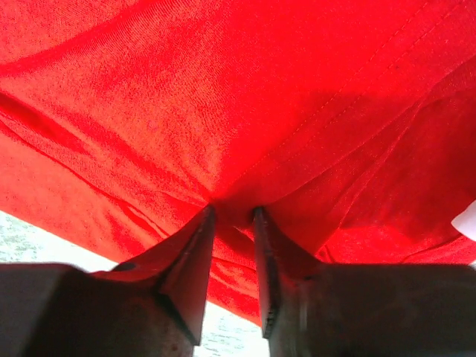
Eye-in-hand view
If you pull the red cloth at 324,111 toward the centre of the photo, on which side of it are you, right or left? Left.
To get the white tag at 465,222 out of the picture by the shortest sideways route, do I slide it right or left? Right.
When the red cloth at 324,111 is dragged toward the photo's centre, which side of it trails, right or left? Right.
